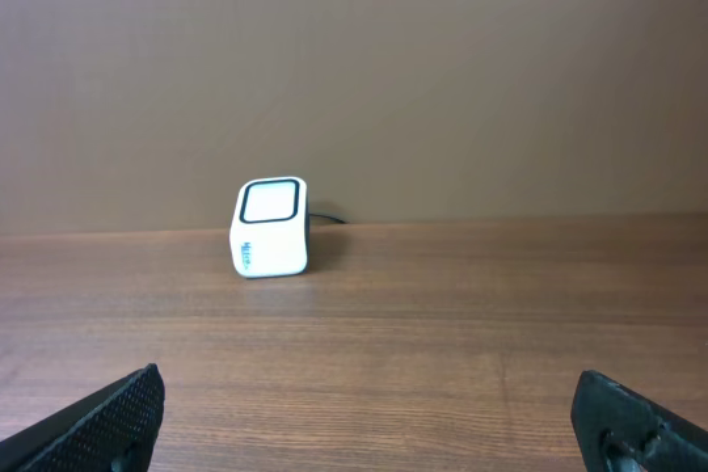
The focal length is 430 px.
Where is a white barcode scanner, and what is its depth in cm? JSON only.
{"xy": [269, 228], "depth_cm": 50.2}
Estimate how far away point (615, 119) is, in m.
0.55
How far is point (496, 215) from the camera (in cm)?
61.9
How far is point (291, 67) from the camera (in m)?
0.55
